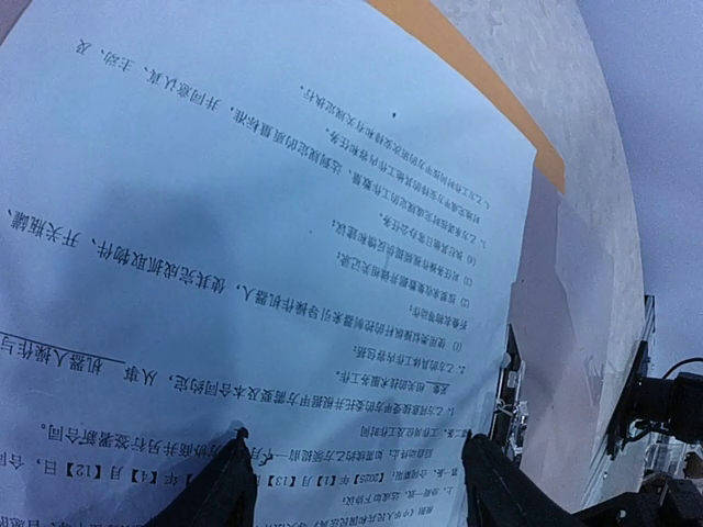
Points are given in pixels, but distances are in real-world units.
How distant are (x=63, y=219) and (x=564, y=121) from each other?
1.129 feet

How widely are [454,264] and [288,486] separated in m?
0.100

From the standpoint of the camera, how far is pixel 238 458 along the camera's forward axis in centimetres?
8.4

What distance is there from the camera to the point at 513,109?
221 millimetres

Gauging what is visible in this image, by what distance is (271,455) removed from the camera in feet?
0.322

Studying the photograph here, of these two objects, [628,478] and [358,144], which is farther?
[628,478]

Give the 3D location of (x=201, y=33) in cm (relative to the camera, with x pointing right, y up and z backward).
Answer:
(-4.2, 6.4, -8.8)

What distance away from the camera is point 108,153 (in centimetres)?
7.4

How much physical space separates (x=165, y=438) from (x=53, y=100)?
0.278ft

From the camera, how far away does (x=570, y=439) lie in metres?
0.272

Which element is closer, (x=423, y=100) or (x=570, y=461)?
(x=423, y=100)

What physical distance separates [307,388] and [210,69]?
0.092 m

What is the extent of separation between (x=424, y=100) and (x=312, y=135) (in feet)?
0.186

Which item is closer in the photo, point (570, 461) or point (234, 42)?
point (234, 42)

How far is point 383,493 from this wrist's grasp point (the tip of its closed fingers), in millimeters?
43

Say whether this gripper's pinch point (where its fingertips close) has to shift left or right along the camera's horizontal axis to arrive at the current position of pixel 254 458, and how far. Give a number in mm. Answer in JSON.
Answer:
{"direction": "left", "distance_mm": 28}

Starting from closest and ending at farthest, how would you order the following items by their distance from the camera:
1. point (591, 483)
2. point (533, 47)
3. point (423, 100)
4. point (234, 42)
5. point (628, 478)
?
1. point (234, 42)
2. point (423, 100)
3. point (533, 47)
4. point (591, 483)
5. point (628, 478)

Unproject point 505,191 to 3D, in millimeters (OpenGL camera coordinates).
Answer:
(73, 35, -173)

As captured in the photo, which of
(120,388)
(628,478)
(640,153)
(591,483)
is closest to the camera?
(120,388)

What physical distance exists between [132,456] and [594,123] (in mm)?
460

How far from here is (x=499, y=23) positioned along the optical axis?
0.225 m

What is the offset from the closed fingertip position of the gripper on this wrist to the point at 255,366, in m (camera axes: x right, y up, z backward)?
(-0.027, 0.024, -0.003)

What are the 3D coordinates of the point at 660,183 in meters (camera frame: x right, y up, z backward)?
(0.457, 0.119, -0.440)

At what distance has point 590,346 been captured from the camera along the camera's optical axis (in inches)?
11.75

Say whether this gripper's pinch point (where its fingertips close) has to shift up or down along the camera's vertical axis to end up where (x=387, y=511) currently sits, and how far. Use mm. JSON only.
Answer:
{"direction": "down", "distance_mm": 40}

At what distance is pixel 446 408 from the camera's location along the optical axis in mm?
142

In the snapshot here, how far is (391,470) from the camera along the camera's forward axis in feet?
0.409
